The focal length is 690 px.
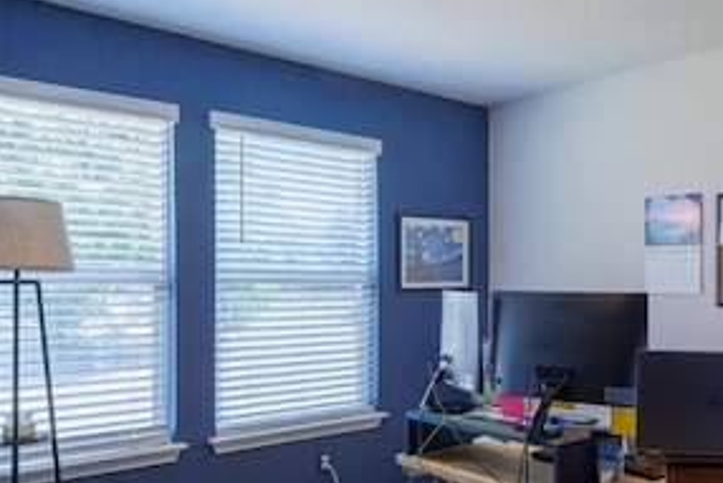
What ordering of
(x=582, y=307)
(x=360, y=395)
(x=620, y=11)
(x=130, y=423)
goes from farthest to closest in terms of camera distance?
1. (x=360, y=395)
2. (x=130, y=423)
3. (x=620, y=11)
4. (x=582, y=307)

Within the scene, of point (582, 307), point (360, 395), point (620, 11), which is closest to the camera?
point (582, 307)

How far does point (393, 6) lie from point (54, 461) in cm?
231

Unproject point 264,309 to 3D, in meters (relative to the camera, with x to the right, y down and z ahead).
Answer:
(-0.46, 0.37, 3.77)

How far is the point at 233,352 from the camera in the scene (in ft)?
12.0

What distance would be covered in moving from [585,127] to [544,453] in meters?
2.37

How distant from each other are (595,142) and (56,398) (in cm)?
292

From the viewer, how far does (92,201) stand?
338cm

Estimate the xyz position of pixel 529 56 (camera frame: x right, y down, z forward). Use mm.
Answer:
(886, -949, 3542)

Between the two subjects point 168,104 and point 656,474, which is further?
point 168,104

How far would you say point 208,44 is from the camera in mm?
3677

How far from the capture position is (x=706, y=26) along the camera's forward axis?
2917mm

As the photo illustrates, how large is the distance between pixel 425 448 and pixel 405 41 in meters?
1.97

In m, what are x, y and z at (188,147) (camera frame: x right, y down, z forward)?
(-0.76, -0.42, 3.58)

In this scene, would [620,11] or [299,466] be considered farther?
[299,466]

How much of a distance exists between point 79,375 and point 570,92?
2919 millimetres

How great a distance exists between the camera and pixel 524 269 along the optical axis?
4.24 metres

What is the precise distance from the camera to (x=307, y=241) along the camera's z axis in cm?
391

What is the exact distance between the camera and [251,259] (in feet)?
12.3

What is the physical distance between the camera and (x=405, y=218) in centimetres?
419

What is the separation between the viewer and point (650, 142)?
3.48 meters

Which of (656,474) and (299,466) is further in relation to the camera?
(299,466)

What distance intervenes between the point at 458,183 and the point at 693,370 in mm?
2846
